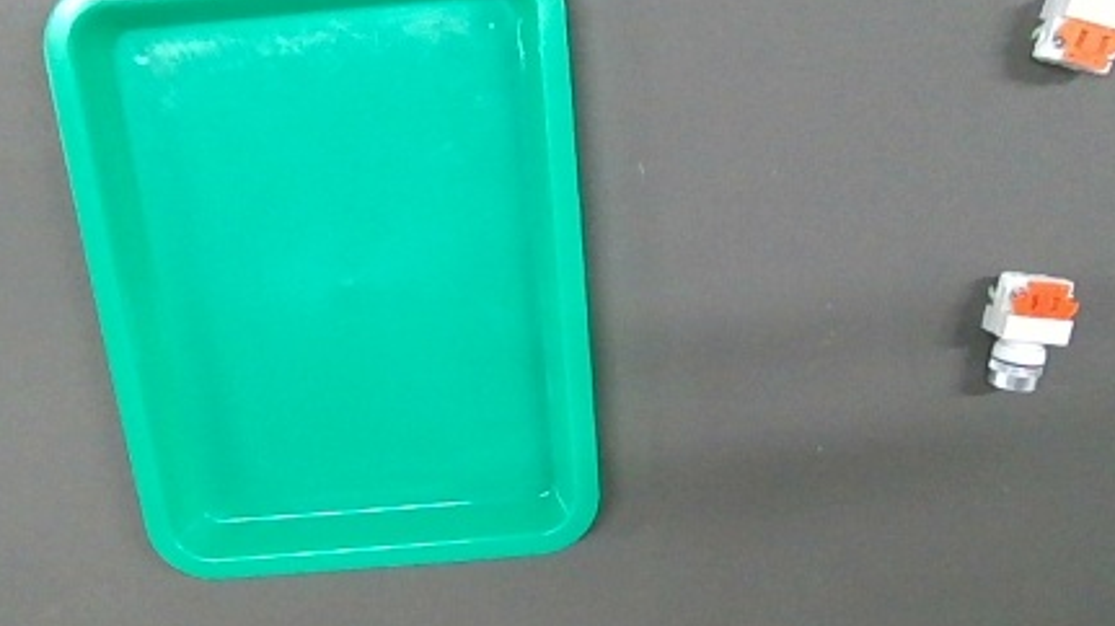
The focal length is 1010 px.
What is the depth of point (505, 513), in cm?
59.6
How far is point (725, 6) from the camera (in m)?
0.523
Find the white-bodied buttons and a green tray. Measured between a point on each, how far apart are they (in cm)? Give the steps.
White-bodied buttons: at (1028, 322), depth: about 54.4 cm
Green tray: at (332, 249), depth: about 56.1 cm
Difference across the image: about 38.5 cm
Depth difference = 56.1 - 54.4 = 1.7 cm
Total distance = sqrt(difference across the image^2 + depth difference^2) = sqrt(38.5^2 + 1.7^2) = 38.5 cm
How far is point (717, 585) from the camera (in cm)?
62.3
